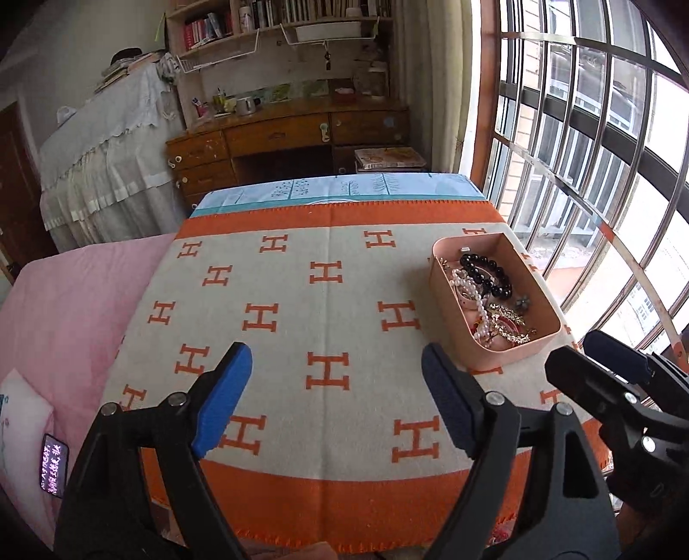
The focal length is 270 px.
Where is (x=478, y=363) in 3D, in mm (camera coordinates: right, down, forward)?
(146, 95, 236)

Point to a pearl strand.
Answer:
[482,313]

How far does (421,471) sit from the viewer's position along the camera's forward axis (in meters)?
0.183

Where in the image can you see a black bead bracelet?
(487, 272)

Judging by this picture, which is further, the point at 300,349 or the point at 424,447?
the point at 300,349

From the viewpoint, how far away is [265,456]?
203mm

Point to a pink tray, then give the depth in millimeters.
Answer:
(512,359), 236 millimeters

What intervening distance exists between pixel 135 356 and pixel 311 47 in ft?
5.293

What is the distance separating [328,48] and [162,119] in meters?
1.010

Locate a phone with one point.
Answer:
(54, 472)

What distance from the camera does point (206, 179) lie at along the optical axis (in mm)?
1168

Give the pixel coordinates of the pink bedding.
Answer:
(64,301)

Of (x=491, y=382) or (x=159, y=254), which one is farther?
(x=159, y=254)

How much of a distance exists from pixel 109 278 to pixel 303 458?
2.559 ft

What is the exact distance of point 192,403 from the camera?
67 millimetres

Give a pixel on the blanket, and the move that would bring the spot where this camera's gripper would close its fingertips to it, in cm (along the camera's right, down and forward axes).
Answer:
(301,328), offset (-4.2, 3.1, 17.7)

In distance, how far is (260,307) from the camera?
33.3 cm

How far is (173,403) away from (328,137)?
117.5 centimetres

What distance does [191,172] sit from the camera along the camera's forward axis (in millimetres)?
1131

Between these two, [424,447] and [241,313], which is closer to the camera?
[424,447]

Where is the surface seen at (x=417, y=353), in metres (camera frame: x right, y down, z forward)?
(0.087, 0.089, 0.273)

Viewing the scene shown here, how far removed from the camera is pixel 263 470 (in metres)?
0.192

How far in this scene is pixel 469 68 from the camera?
480 millimetres
